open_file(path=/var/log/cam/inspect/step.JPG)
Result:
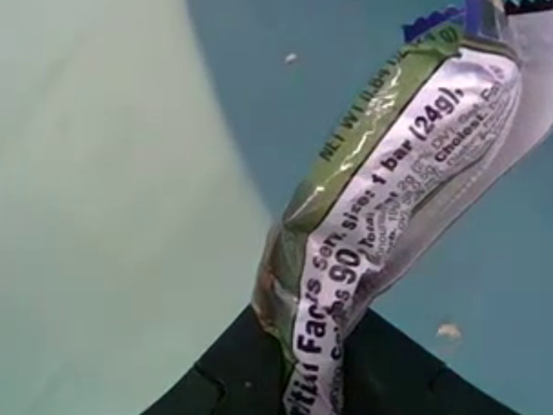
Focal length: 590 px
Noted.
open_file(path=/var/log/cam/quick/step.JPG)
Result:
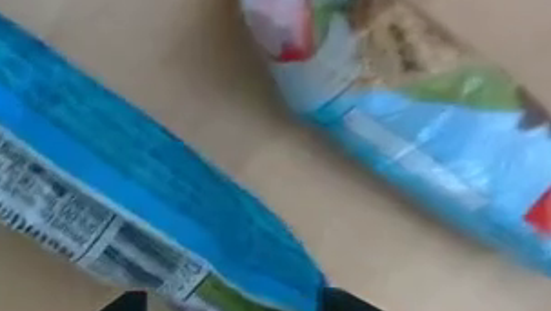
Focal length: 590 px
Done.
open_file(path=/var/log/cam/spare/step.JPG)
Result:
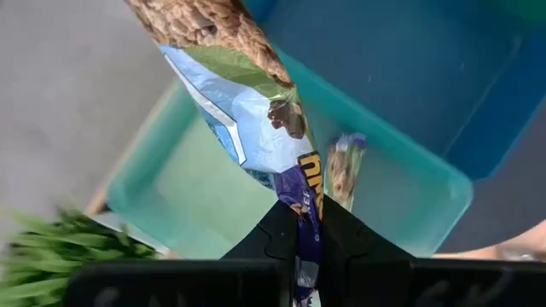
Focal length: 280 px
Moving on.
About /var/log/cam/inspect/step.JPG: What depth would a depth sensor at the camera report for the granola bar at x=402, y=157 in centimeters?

The granola bar at x=402, y=157 has a depth from the camera of 8.0 cm.

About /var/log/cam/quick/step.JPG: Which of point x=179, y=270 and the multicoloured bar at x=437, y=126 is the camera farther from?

As for point x=179, y=270 and the multicoloured bar at x=437, y=126, the farther away is the multicoloured bar at x=437, y=126.

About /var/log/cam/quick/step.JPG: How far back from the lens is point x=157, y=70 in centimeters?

Relative to the camera, point x=157, y=70 sits at a depth of 12.1 cm.

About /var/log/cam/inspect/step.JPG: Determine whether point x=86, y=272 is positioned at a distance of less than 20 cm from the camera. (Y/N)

Y.

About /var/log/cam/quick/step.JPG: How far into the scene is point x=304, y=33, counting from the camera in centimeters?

The z-distance from the camera to point x=304, y=33 is 10.7 cm.

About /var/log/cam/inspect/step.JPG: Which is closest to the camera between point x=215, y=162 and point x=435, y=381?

Weighing point x=215, y=162 against point x=435, y=381 for camera distance, the nearer is point x=435, y=381.

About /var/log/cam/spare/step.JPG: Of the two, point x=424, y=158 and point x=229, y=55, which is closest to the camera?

Weighing point x=424, y=158 against point x=229, y=55 for camera distance, the nearer is point x=229, y=55.

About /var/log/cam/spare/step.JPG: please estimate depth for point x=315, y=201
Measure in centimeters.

The range from the camera to point x=315, y=201 is 8.1 cm.

